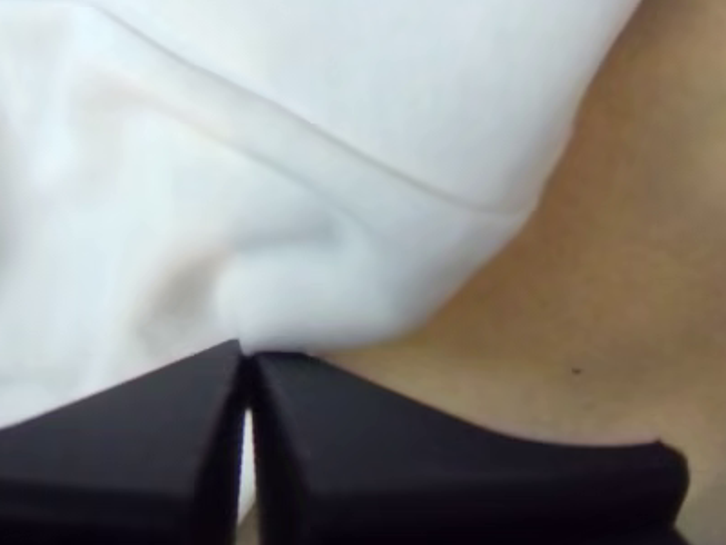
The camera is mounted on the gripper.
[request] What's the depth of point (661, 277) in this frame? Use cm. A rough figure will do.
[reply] Relative to the camera, point (661, 277) sits at a depth of 10 centimeters.
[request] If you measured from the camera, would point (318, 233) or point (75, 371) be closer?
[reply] Between point (318, 233) and point (75, 371), the lens is nearest to point (318, 233).
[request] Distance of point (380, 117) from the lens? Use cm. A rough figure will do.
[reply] The camera sees point (380, 117) at a depth of 9 centimeters.
